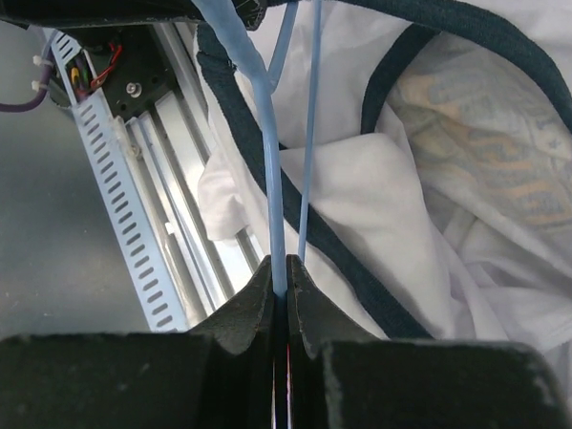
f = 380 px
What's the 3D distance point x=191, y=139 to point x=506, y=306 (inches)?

9.9 inches

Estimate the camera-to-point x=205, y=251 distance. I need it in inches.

11.7 inches

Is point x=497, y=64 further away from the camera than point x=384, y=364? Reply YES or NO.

YES

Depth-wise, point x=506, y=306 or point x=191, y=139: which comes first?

Point x=506, y=306

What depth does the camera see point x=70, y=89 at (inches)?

14.8 inches

